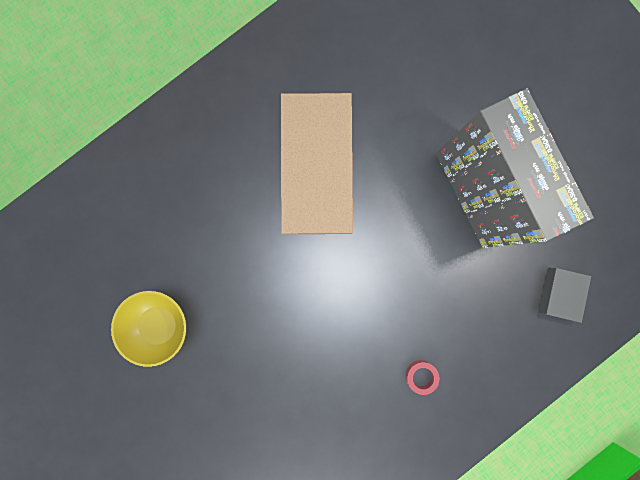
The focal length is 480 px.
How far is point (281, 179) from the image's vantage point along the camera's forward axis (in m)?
0.717

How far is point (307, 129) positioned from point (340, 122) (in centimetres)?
5.1

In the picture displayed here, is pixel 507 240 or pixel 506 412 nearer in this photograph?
pixel 507 240

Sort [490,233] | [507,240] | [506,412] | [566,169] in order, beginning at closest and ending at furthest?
1. [566,169]
2. [507,240]
3. [490,233]
4. [506,412]

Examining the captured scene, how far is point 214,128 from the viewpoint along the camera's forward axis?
0.752 metres

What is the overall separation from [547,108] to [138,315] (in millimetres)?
714

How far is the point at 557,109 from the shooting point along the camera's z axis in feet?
2.469

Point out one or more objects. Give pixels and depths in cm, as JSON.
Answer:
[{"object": "box", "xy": [316, 163], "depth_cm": 71.8}, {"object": "block", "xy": [565, 294], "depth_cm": 71.1}]

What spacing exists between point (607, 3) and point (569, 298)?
475 millimetres

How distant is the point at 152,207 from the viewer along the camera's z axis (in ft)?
2.447

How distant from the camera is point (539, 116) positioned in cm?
53.8

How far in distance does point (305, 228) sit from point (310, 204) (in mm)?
37

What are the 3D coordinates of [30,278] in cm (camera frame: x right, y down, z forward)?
(-44.9, 6.0, 74.0)

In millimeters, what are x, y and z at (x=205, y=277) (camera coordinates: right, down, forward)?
(-177, 58, 740)

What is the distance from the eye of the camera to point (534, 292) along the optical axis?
0.738 m

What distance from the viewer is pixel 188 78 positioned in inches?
29.76

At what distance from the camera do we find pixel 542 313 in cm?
72.3

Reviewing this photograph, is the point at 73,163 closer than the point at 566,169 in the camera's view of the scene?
No
